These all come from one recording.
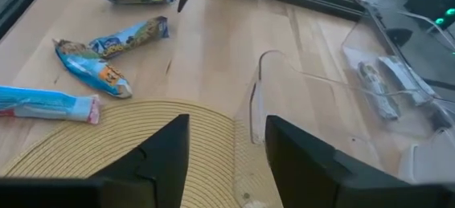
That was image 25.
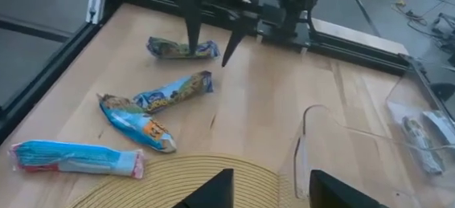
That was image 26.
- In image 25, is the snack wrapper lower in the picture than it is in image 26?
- no
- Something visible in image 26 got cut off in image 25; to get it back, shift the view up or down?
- up
